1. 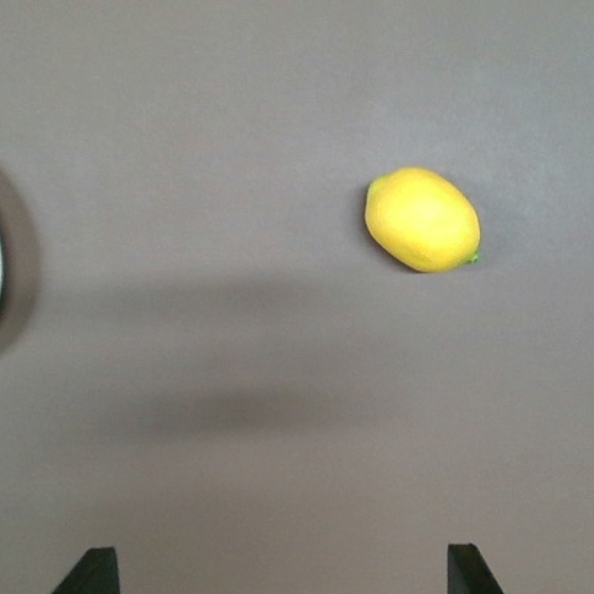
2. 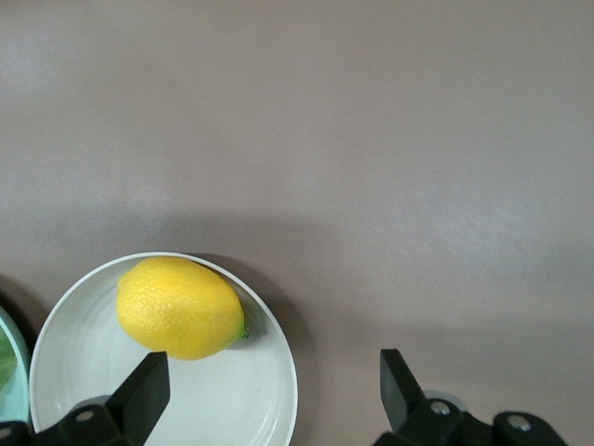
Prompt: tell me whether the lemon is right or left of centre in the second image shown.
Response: Left.

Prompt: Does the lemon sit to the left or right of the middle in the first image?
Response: Right.

